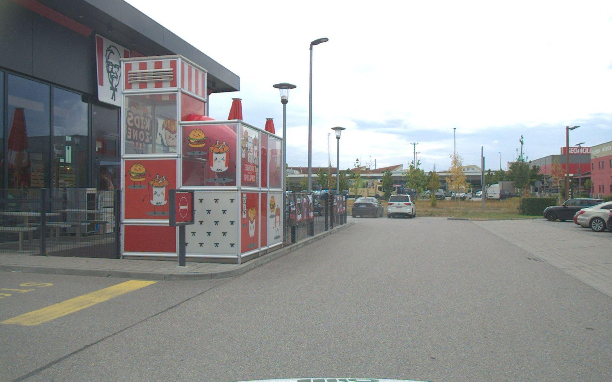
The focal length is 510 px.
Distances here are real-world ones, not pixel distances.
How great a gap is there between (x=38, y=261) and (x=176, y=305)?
4.40m

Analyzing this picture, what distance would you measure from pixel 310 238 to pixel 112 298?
826 centimetres

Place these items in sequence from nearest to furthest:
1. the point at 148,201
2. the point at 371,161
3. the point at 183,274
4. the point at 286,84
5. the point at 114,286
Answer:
the point at 114,286 < the point at 183,274 < the point at 148,201 < the point at 286,84 < the point at 371,161

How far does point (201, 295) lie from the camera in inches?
283

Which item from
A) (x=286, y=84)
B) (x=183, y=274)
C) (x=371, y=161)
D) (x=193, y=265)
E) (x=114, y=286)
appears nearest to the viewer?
(x=114, y=286)

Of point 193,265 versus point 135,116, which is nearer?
point 193,265

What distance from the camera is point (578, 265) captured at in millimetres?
11613

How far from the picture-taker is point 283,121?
13.8 meters

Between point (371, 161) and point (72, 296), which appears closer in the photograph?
point (72, 296)

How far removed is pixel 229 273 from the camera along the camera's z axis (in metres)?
8.62

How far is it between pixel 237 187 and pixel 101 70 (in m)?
9.07

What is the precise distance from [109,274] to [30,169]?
485 inches

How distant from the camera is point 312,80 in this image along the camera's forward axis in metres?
16.3

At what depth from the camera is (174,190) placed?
8.63m

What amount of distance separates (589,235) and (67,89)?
63.4ft

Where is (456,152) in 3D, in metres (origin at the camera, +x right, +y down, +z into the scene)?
(20.33, -4.70, 71.77)

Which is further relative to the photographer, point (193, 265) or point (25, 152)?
point (25, 152)

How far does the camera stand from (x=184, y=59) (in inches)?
390

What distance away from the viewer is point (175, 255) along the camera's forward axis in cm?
971

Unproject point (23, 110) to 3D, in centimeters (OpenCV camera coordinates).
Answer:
(-1037, -266, 1856)

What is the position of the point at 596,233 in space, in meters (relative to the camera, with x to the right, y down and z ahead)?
(11.65, 1.78, 20.98)

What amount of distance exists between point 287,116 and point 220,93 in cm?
1193

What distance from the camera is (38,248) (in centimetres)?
1176
